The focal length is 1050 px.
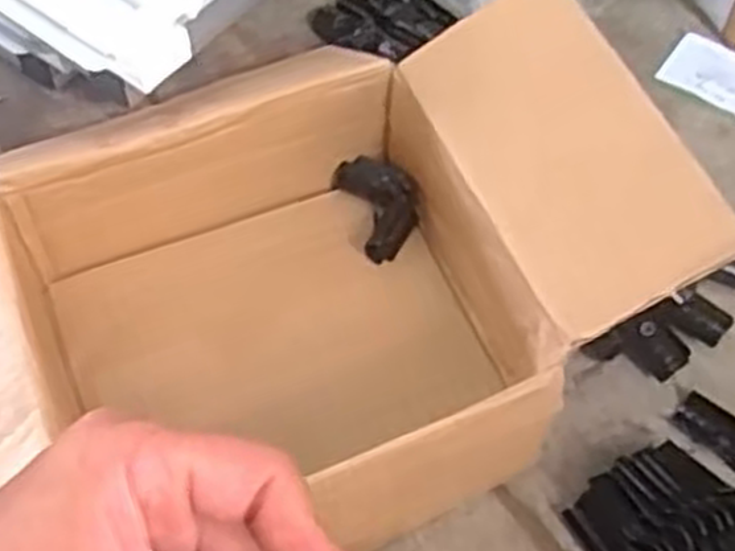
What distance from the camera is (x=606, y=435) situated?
790mm

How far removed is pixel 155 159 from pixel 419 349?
252 millimetres

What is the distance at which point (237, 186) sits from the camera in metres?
0.840

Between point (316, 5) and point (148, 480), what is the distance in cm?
81.1

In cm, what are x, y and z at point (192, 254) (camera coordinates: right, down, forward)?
(-14.3, -1.7, 85.4)

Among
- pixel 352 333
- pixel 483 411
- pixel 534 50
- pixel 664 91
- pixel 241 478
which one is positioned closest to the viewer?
pixel 241 478

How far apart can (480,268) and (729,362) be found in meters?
0.212

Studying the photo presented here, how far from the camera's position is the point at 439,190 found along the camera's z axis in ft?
2.655

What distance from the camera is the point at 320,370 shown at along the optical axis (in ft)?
2.680

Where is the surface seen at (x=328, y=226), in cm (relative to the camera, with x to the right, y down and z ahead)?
(-3.2, -4.0, 86.7)

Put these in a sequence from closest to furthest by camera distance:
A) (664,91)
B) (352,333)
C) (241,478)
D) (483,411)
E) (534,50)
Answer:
(241,478) → (483,411) → (534,50) → (352,333) → (664,91)

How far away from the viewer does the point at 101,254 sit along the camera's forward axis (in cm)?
83.8

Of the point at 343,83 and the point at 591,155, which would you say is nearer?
the point at 591,155

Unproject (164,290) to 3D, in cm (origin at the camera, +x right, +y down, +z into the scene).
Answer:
(-16.1, 1.2, 82.7)

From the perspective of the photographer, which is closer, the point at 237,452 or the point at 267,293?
the point at 237,452

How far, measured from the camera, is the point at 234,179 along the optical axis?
2.728ft

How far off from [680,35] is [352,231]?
392 millimetres

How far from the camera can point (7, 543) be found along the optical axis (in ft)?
0.875

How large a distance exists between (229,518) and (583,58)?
522mm

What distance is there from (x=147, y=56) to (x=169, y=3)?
41 mm

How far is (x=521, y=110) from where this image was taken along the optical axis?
0.745m

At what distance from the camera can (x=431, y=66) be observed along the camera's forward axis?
781 mm

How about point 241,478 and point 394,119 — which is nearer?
point 241,478
